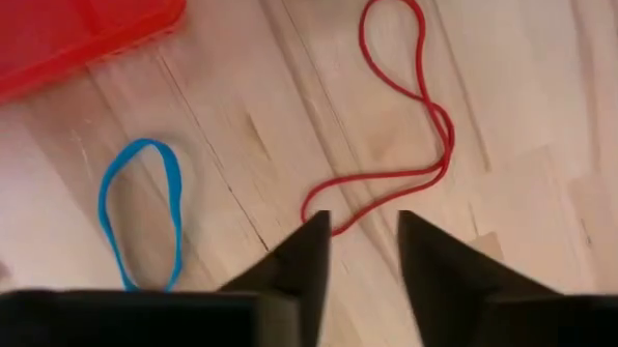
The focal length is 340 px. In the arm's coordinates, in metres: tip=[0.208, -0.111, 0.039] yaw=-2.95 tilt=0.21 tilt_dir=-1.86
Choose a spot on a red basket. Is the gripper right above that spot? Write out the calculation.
Red basket: pixel (73, 19)
Spot straight below the gripper: (342, 185)
Offset right in the picture ≈ -0.108 m
Offset up in the picture ≈ 0.071 m
Picture right, in the arm's axes = (cos(yaw), sin(yaw)) = (cos(-2.95), sin(-2.95)) = (-0.982, -0.190)
Picture up, in the arm's axes = (-sin(yaw), cos(yaw)) = (0.190, -0.982)
Move = offset right × picture right + offset up × picture up = -0.108 × (-0.982, -0.190) + 0.071 × (0.190, -0.982) = (0.120, -0.049) m
Target = tip + move = (0.208, -0.111) + (0.120, -0.049) = (0.328, -0.160) m
Distance to move = √(0.120² + (-0.049)²) = 0.130 m
Lined up (within 0.02 m)? 0.130 ≥ 0.02, so no
